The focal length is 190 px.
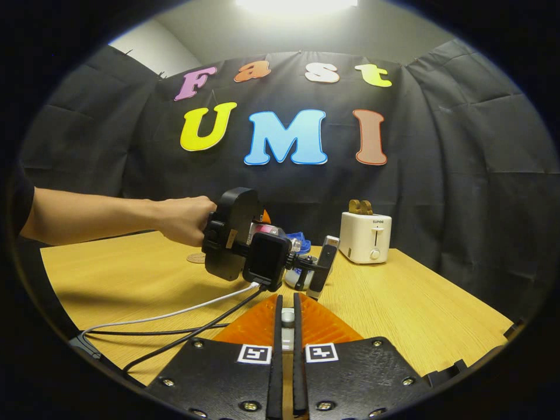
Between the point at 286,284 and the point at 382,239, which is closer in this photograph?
the point at 286,284

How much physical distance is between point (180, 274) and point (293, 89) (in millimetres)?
992

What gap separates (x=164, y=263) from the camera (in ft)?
1.41

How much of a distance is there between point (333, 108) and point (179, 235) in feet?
2.83

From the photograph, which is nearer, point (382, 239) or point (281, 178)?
point (382, 239)

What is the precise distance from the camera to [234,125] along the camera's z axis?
79.0 cm

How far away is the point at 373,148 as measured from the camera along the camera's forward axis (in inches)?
28.09

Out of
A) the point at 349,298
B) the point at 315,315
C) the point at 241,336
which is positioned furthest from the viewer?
the point at 349,298

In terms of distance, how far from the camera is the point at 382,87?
2.252ft

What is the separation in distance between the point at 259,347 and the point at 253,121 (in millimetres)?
906

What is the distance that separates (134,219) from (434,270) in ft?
3.17

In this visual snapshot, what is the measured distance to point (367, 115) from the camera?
0.71 m

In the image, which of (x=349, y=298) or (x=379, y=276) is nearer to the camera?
(x=349, y=298)

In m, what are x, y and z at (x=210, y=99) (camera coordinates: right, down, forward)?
(-0.392, -0.697, 0.815)

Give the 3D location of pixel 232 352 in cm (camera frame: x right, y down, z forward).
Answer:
(-2.2, 7.2, 5.8)

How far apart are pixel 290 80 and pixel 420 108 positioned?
715 mm

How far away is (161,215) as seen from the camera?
0.21 m

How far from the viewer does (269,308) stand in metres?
0.12

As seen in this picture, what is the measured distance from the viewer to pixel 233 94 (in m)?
0.80

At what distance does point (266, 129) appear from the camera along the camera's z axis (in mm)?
772

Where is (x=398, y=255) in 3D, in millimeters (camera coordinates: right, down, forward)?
(451, 193, 588)

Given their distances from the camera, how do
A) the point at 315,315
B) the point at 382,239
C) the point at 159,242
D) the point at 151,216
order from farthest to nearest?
1. the point at 159,242
2. the point at 382,239
3. the point at 151,216
4. the point at 315,315

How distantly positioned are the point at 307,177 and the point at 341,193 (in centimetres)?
16.3
